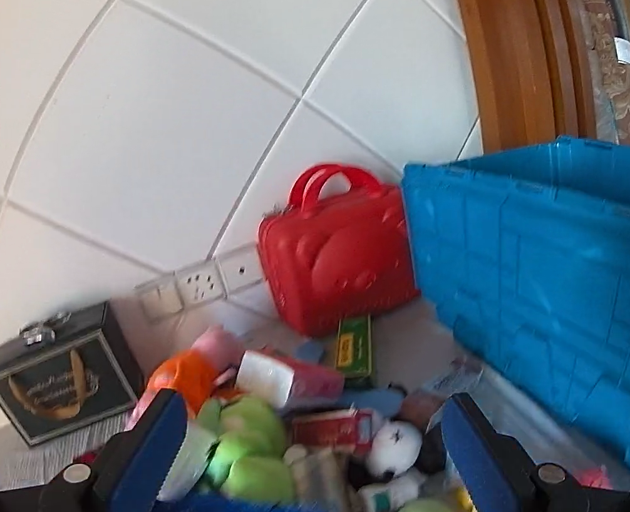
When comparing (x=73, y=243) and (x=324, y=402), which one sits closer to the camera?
(x=324, y=402)

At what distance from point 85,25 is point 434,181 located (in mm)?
630

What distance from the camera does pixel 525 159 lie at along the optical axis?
59.7 centimetres

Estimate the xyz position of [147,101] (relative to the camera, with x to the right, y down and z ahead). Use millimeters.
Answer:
(-287, -275, 587)

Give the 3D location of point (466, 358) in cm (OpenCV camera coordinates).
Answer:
(22.1, 14.5, 51.4)

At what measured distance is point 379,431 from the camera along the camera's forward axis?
14.07 inches

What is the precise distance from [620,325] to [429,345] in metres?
0.385

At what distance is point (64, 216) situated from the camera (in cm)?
57.5

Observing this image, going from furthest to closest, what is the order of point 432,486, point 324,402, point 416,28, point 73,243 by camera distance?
point 416,28 > point 73,243 > point 324,402 > point 432,486

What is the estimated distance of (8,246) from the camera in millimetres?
535

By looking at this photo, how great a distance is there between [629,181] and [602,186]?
0.193 ft

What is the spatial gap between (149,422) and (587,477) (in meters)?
0.407

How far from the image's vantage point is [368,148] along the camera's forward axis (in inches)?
30.93

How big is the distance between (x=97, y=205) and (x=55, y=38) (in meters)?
0.328

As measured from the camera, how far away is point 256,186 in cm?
71.1

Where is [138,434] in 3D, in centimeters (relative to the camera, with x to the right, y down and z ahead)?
(-4.5, 4.5, 8.3)

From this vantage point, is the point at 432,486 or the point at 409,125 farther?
the point at 409,125

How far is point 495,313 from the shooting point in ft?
1.352

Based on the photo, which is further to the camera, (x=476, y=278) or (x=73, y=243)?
(x=73, y=243)

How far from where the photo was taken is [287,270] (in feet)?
2.064

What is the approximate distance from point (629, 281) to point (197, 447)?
412 mm

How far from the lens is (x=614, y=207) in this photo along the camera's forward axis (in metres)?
0.241

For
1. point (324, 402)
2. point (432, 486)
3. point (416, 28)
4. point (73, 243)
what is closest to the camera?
point (432, 486)
